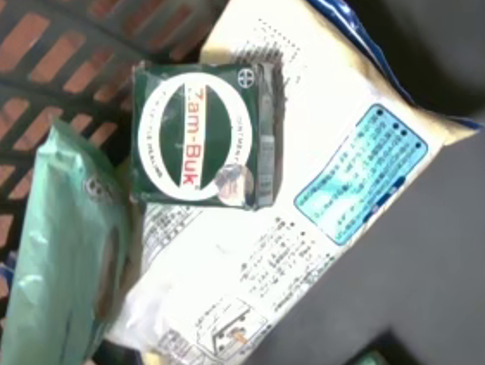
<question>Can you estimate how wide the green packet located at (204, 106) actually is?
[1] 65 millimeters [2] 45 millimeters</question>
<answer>[1] 65 millimeters</answer>
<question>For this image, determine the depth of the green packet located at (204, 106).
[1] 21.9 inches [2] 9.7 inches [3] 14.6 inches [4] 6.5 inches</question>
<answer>[2] 9.7 inches</answer>
